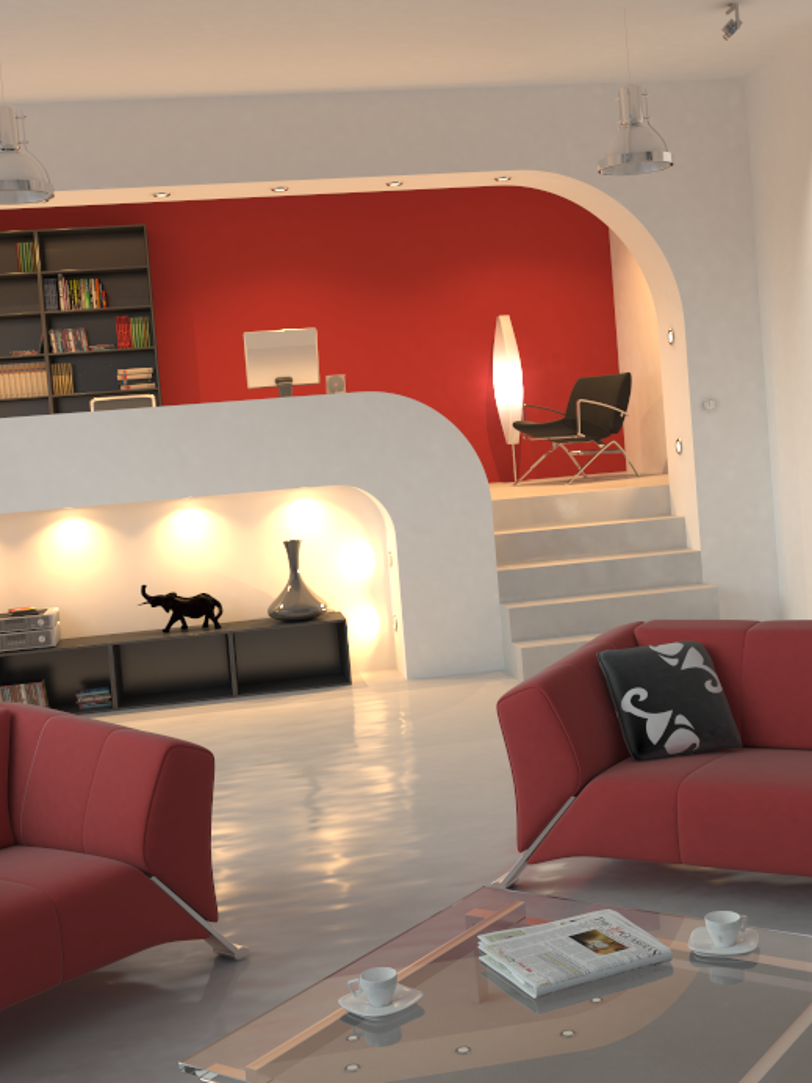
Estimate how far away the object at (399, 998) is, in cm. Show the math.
Edges: (340, 996), (410, 1007)
Actual size: about 14.8 cm
Size in the image = sqrt((410 - 340)^2 + (1007 - 996)^2) = 71 px
Focal length: about 1390 px
Depth = focal length * actual size / size in the image = 1390 * 14.8 / 71 = 289.7 cm
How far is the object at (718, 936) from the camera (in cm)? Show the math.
Edges: (690, 936), (758, 936)
Actual size: about 15.2 cm
Size in the image = 758 - 690 = 68 px
Depth = focal length * actual size / size in the image = 1390 * 15.2 / 68 = 310.7 cm
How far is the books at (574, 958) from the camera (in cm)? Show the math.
Edges: (491, 968), (652, 935)
Actual size: about 36.7 cm
Size in the image = sqrt((652 - 491)^2 + (968 - 935)^2) = 164 px
Depth = focal length * actual size / size in the image = 1390 * 36.7 / 164 = 311.1 cm
